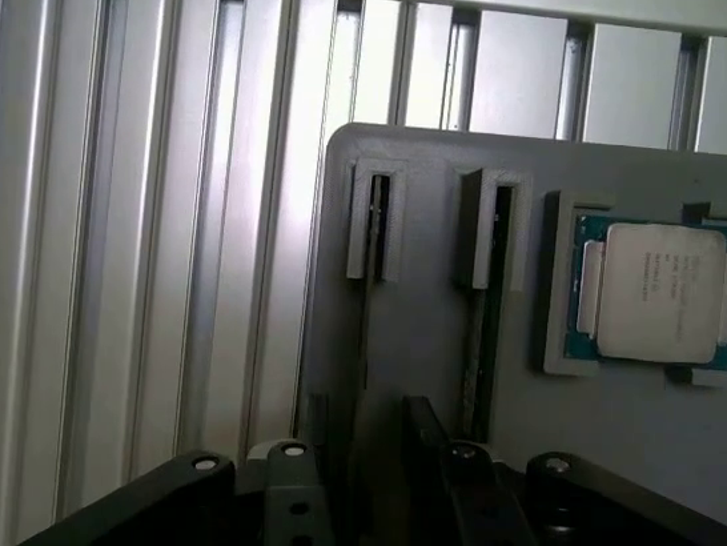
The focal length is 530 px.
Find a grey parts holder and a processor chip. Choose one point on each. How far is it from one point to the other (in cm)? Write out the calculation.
Grey parts holder: pixel (433, 185), depth: about 17.3 cm
Processor chip: pixel (657, 292), depth: about 15.9 cm
Gap in the image plane: about 7.5 cm
Depth gap = 17.3 - 15.9 = 1.4 cm
Total distance = sqrt(gap in the image plane^2 + depth gap^2) = sqrt(7.5^2 + 1.4^2) = 7.6 cm
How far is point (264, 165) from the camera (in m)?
0.18
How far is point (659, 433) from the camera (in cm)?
17.5
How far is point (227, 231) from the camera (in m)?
0.18
